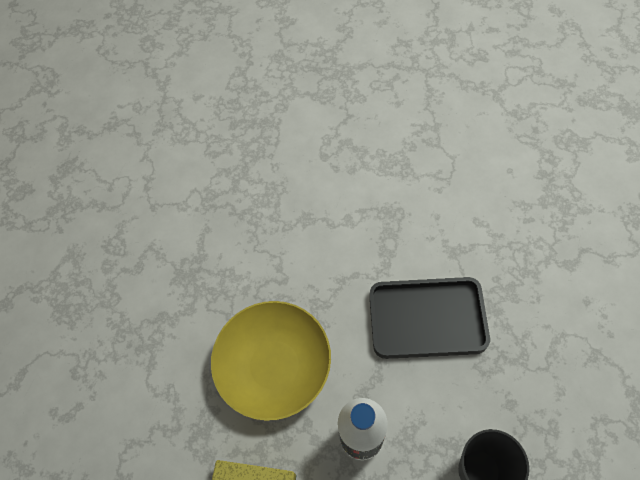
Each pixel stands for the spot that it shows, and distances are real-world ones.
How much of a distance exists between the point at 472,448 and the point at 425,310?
0.224 metres

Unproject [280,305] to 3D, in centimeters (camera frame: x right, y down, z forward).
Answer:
(-6.3, 10.4, 93.2)

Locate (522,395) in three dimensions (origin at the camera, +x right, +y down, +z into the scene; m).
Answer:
(0.309, 0.237, 0.891)

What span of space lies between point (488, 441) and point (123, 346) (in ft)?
1.921

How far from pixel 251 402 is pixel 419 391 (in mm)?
259

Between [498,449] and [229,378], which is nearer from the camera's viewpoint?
[498,449]

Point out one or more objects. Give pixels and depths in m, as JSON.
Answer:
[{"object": "tray", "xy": [428, 318], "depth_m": 0.949}]

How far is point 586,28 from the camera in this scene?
1.208 meters

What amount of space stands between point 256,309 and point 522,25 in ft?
2.687

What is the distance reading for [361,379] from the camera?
915 millimetres

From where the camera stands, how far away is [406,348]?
92.9 cm

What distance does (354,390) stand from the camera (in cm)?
90.8

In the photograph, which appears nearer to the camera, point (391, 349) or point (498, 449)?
point (498, 449)

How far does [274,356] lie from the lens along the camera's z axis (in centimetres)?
93.4

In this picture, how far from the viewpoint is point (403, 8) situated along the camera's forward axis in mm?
1261

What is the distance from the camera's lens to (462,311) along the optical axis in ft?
3.121

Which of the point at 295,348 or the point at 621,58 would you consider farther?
the point at 621,58

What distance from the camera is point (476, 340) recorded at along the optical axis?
0.929 m
